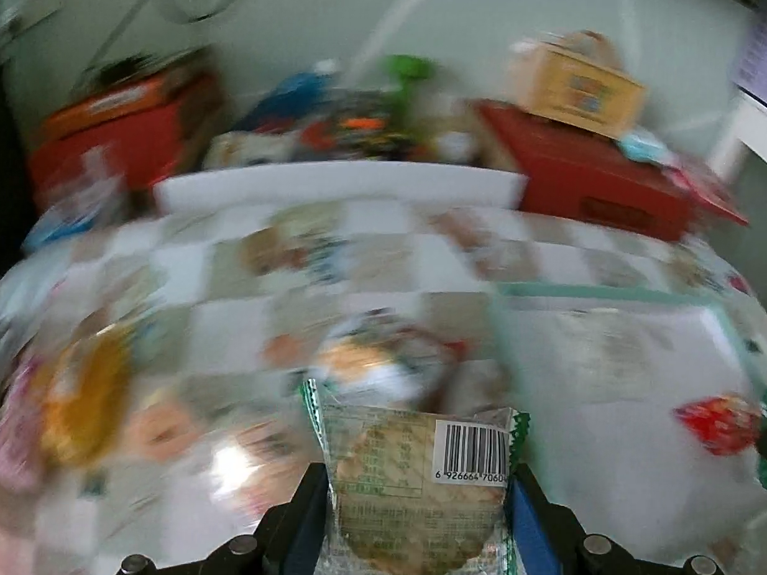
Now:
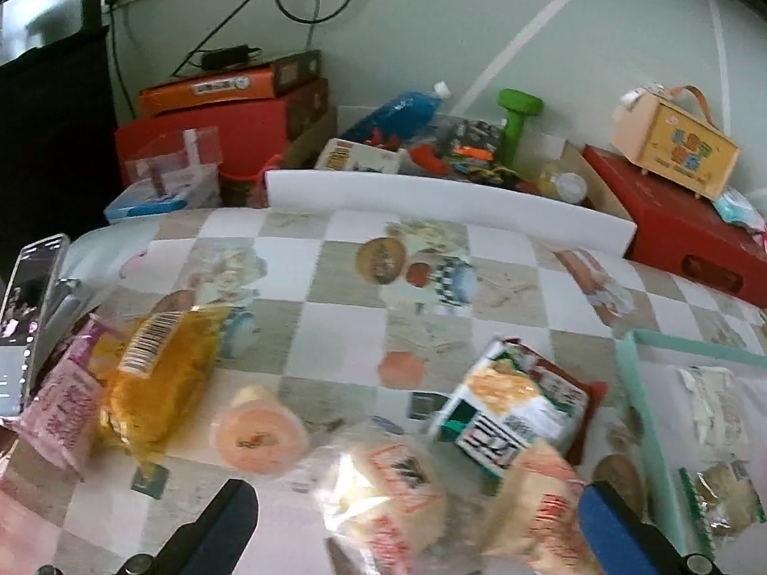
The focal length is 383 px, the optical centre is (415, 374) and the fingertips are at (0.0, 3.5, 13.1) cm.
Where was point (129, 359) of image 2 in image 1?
[62, 384]
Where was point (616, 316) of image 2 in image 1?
[494, 269]
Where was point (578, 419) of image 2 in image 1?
[437, 377]
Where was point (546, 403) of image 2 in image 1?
[402, 367]
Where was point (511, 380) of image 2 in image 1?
[366, 351]
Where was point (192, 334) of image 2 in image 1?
[108, 352]
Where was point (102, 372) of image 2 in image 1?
[44, 399]
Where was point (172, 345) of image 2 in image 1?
[93, 365]
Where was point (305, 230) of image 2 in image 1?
[197, 234]
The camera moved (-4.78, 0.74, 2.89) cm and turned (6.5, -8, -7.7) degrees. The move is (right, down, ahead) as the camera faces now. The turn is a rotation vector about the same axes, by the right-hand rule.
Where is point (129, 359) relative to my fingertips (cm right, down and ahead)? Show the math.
Match in image 1: (62, 384)
Lens distortion: too large to triangulate
Estimated depth ≈ 16.9 cm
Right of the camera ≈ -15.8 cm
Down from the camera ≈ -0.8 cm
From the fingertips = (right, down, depth) − fingertips = (-15.8, -0.8, 16.9) − (0.0, 3.5, 13.1) = (-15.8, -4.3, 3.8) cm
If I closed now, would that point be between the fingertips? no
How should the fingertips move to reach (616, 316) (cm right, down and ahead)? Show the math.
Match in image 1: (494, 269)
Lens distortion: too large to triangulate
Estimated depth ≈ 30.1 cm
Right of the camera ≈ 17.7 cm
Down from the camera ≈ -5.1 cm
From the fingertips = (right, down, depth) − fingertips = (17.7, -5.1, 30.1) − (0.0, 3.5, 13.1) = (17.7, -8.6, 17.0) cm
If I closed now, would that point be between the fingertips? no
